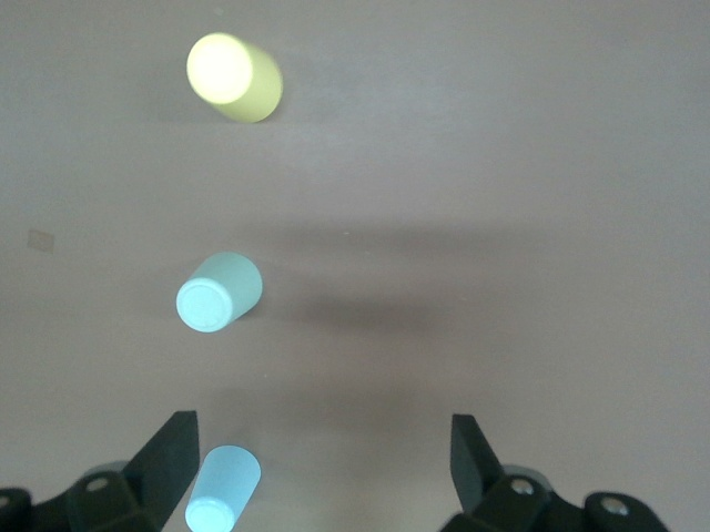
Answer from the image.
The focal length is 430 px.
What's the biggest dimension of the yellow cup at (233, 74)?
Roughly 9.9 cm at its longest.
